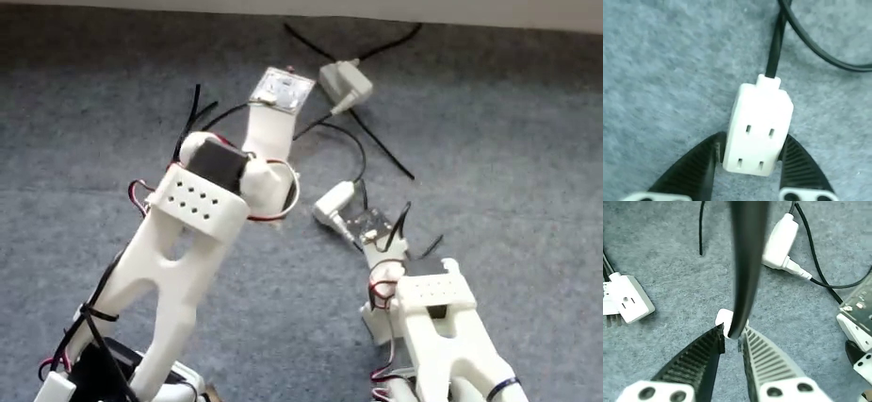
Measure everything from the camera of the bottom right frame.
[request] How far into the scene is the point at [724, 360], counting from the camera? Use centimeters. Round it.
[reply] It's about 24 centimeters away.
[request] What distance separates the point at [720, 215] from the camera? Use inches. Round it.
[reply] Around 8 inches.
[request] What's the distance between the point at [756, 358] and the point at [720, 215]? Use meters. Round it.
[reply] ~0.18 meters
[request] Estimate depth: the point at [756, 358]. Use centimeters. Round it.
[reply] I'd say 10 centimeters.
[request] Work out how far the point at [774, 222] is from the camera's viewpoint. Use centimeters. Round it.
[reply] Looks like 22 centimeters.
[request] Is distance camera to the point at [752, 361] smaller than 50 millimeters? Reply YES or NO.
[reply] NO.
